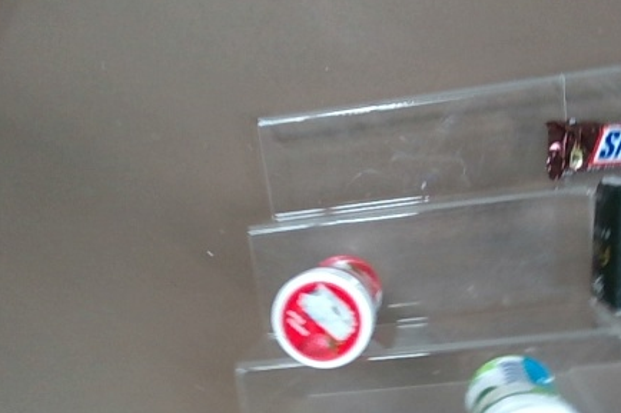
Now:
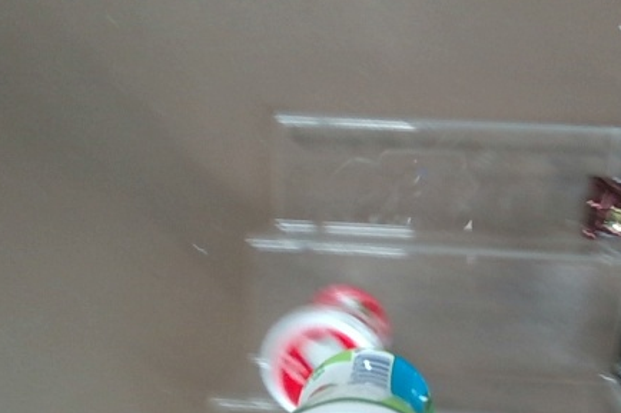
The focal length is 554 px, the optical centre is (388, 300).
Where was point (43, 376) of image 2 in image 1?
[90, 392]
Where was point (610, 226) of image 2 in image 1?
[569, 164]
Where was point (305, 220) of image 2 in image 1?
[298, 209]
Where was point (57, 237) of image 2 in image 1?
[83, 264]
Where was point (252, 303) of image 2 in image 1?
[263, 293]
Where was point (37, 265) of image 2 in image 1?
[69, 292]
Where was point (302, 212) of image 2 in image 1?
[294, 202]
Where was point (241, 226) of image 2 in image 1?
[242, 225]
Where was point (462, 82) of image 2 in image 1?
[416, 59]
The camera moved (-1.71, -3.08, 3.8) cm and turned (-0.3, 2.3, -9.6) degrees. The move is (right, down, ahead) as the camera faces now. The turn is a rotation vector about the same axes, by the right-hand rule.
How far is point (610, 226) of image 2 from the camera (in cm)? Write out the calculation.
In image 1: (569, 164)
Lens distortion: small
With the camera's turn undone = (569, 164) rotated by (0.3, -2.3, 9.6) degrees = (565, 193)
Parallax in x = 565 − 610 = -45 px
Pixels from centre = 565 − 388 = 177 px
Depth = (focal length × move right − pixels from centre × move ahead) ÷ parallax = (554 × (-1.71) − 177 × 3.8) ÷ (-45) = (-947.34 − 672.6) ÷ (-45) = -1619.94 ÷ (-45) = 36.0 cm
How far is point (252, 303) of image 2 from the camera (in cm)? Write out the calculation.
In image 1: (263, 293)
Lens distortion: small
With the camera's turn undone = (263, 293) rotated by (0.3, -2.3, 9.6) degrees = (243, 267)
Parallax in y = 267 − 303 = -36 px
Pixels from centre = 267 − 300 = -33 px
Depth = (focal length × move down − pixels from centre × move ahead) ÷ parallax = (554 × (-3.08) − (-33) × 3.8) ÷ (-36) = (-1706.32 − (-125.4)) ÷ (-36) = -1580.92 ÷ (-36) = 43.9 cm
